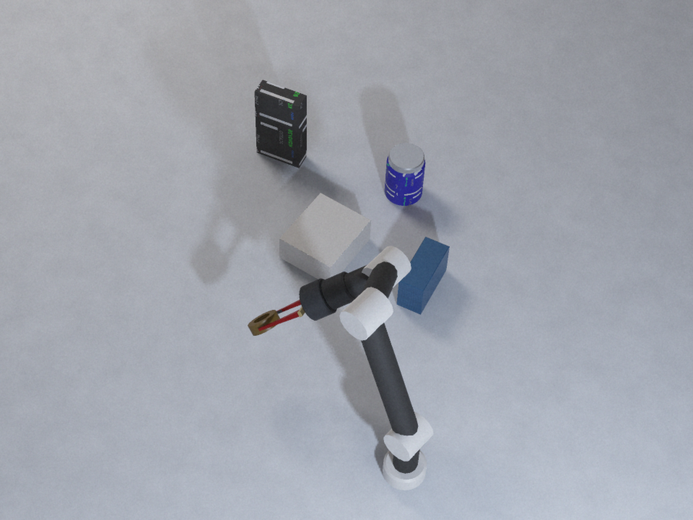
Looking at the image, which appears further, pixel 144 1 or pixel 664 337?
pixel 144 1

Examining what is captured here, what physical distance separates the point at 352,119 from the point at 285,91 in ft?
0.80

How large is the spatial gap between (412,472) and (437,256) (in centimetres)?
43.5

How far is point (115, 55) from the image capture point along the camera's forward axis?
10.007 feet

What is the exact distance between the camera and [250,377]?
258.1 centimetres

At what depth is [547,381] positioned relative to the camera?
2592 mm

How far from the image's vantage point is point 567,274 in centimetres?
273.7

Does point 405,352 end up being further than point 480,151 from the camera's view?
No

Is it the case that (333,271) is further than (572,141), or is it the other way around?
(572,141)

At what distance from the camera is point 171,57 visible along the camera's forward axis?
305.2 centimetres

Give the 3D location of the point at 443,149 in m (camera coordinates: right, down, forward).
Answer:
(0.198, -0.224, 2.917)

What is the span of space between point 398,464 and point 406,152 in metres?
0.65

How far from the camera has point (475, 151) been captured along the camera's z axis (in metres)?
2.92

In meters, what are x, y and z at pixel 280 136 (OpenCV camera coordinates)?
(-0.130, -0.243, 2.825)

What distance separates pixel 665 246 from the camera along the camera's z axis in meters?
2.78

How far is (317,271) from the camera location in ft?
8.85

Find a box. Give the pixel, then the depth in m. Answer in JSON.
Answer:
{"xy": [281, 123], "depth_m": 2.794}

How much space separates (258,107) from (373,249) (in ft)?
1.17
